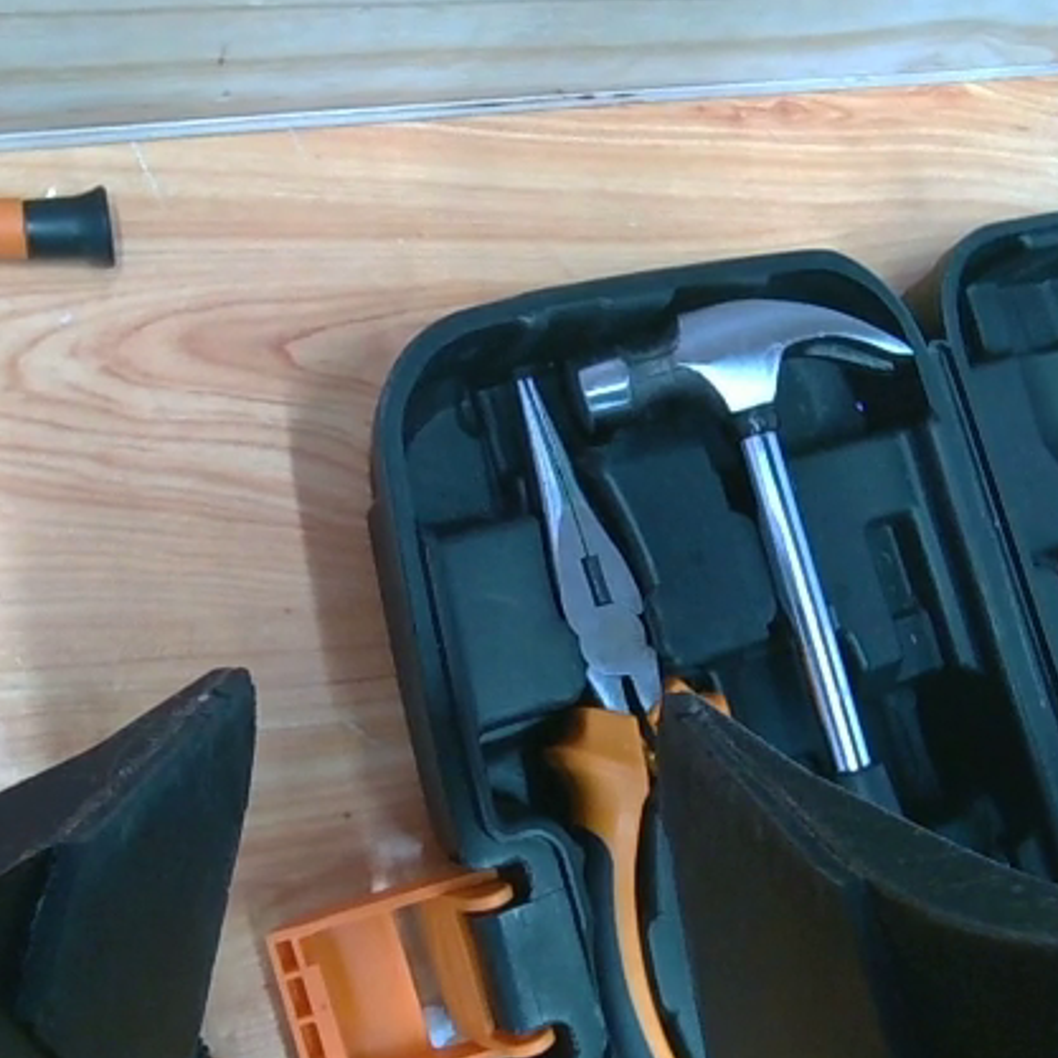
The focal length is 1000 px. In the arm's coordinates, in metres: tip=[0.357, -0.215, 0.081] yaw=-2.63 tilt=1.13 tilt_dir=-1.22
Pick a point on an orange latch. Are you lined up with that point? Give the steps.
Orange latch: pixel (371, 1031)
Where the gripper would land, going straight down: (354, 736)
Error right in the picture ≈ 0.005 m
Error up in the picture ≈ -0.058 m
Picture right, in the arm's axes = (cos(yaw), sin(yaw)) = (cos(-2.63), sin(-2.63)) = (-0.872, -0.490)
Picture up, in the arm's axes = (-sin(yaw), cos(yaw)) = (0.490, -0.872)
Move = error right · picture right + error up · picture up = 0.005 · (-0.872, -0.490) + (-0.058) · (0.490, -0.872) = (-0.033, 0.048) m
New position = tip + move = (0.357, -0.215) + (-0.033, 0.048) = (0.324, -0.167) m
Length of the move = √((-0.033)² + 0.048²) = 0.058 m
Lined up (within 0.02 m)? 0.058 ≥ 0.02, so no
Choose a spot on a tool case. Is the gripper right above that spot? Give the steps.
Tool case: pixel (1026, 503)
Where the gripper would land, going straight down: (354, 736)
Error right in the picture ≈ 0.173 m
Error up in the picture ≈ 0.068 m
Picture right, in the arm's axes = (cos(yaw), sin(yaw)) = (cos(-2.63), sin(-2.63)) = (-0.872, -0.490)
Picture up, in the arm's axes = (-sin(yaw), cos(yaw)) = (0.490, -0.872)
Move = error right · picture right + error up · picture up = 0.173 · (-0.872, -0.490) + 0.068 · (0.490, -0.872) = (-0.118, -0.144) m
New position = tip + move = (0.357, -0.215) + (-0.118, -0.144) = (0.239, -0.359) m
Length of the move = √((-0.118)² + (-0.144)²) = 0.186 m
Lined up (within 0.02 m)? 0.186 ≥ 0.02, so no
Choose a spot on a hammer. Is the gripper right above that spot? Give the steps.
Hammer: pixel (731, 346)
Where the gripper would land, going straight down: (354, 736)
Error right in the picture ≈ 0.069 m
Error up in the picture ≈ 0.084 m
Picture right, in the arm's axes = (cos(yaw), sin(yaw)) = (cos(-2.63), sin(-2.63)) = (-0.872, -0.490)
Picture up, in the arm's axes = (-sin(yaw), cos(yaw)) = (0.490, -0.872)
Move = error right · picture right + error up · picture up = 0.069 · (-0.872, -0.490) + 0.084 · (0.490, -0.872) = (-0.019, -0.107) m
New position = tip + move = (0.357, -0.215) + (-0.019, -0.107) = (0.338, -0.322) m
Length of the move = √((-0.019)² + (-0.107)²) = 0.109 m
Lined up (within 0.02 m)? 0.109 ≥ 0.02, so no
